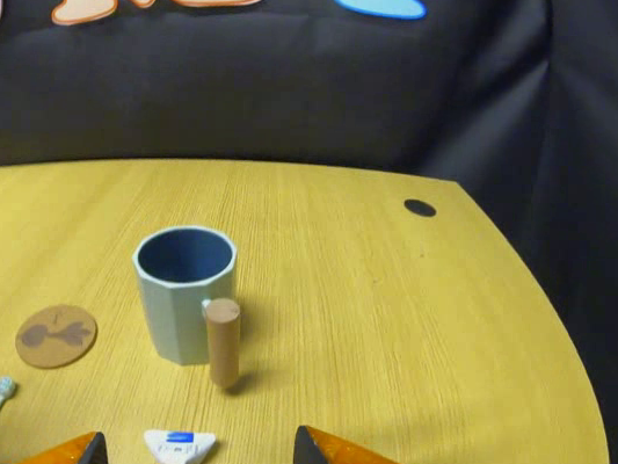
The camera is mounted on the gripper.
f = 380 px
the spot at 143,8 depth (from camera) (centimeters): 49
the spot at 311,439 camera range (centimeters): 12
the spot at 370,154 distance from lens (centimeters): 73
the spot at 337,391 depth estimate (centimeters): 27
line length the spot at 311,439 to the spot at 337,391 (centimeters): 16
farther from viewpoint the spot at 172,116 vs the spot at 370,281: spot at 172,116
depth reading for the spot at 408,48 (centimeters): 61
